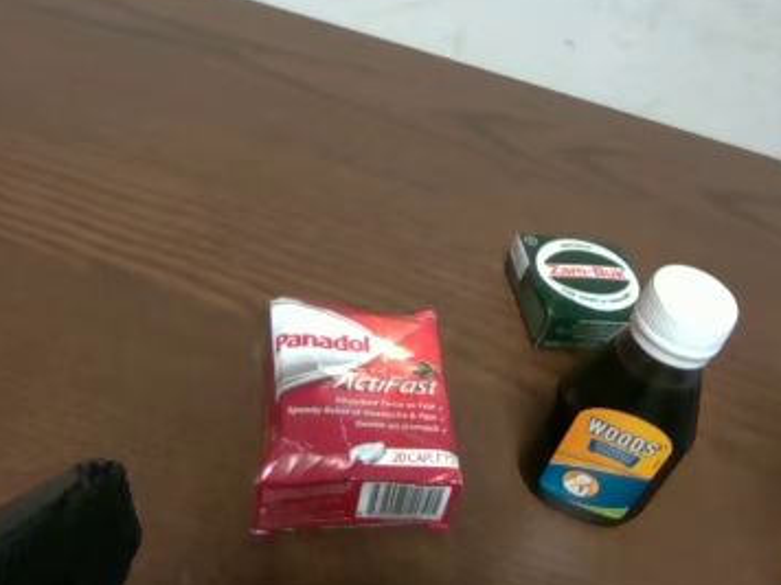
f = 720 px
* **the red Panadol pack physical width (mm):** 65
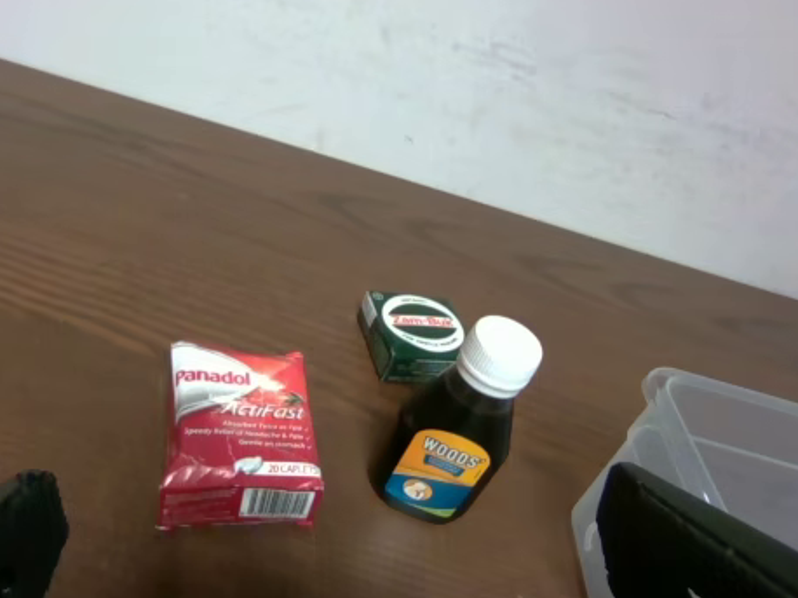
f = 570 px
* **the white cap physical width (mm):** 30
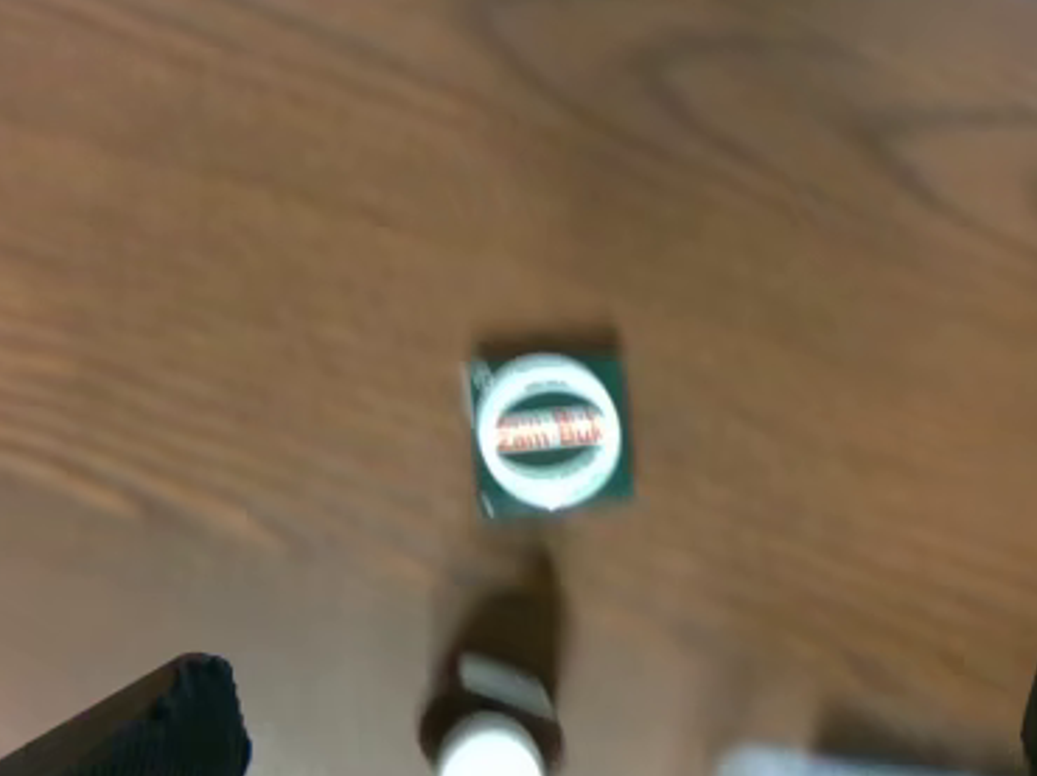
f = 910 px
* **the small green box physical width (mm):** 63
